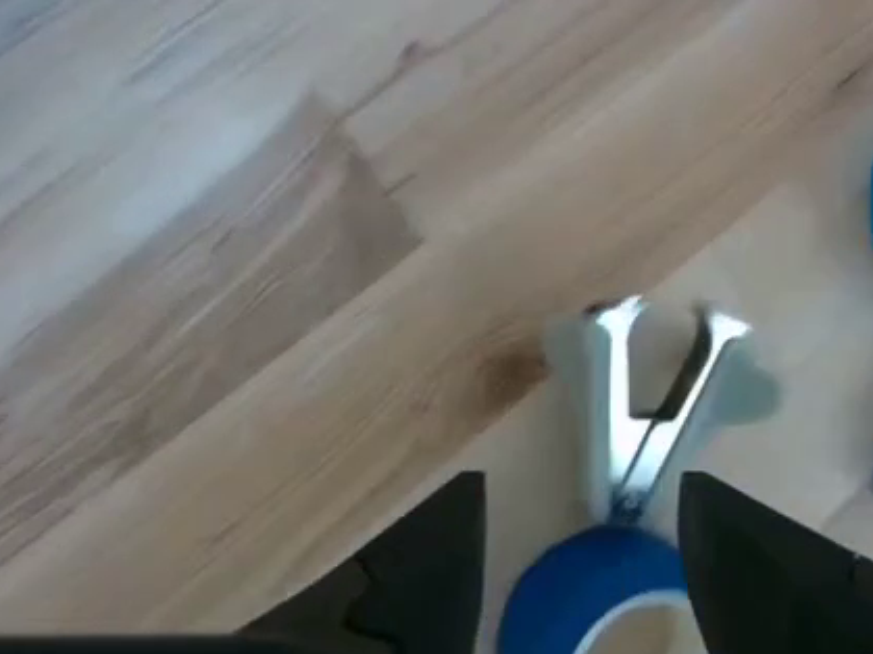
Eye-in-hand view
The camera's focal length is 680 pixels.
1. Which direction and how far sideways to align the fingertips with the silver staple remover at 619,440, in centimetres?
1.2 cm right
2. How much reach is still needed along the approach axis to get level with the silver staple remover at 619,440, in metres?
About 0.047 m
